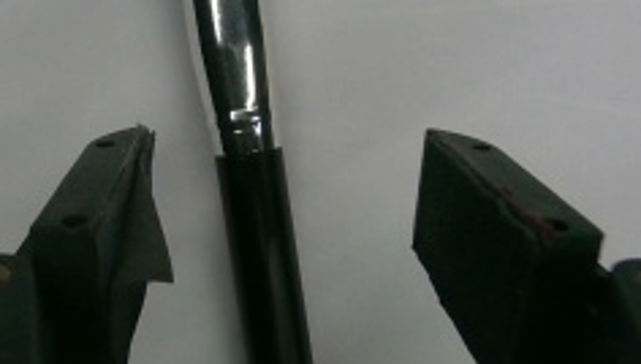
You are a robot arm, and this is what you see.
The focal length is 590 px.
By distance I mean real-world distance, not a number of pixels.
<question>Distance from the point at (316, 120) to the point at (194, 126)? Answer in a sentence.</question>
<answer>The estimated distance from the point at (316, 120) to the point at (194, 126) is 3.2 centimetres.</answer>
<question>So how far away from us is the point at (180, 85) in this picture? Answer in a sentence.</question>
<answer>From the viewpoint of this photo, the point at (180, 85) is 14.8 centimetres away.</answer>
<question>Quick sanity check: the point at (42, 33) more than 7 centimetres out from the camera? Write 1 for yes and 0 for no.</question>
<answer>1</answer>
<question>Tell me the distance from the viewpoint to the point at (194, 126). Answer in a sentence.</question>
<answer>The estimated depth of the point at (194, 126) from the camera is 14.9 centimetres.</answer>
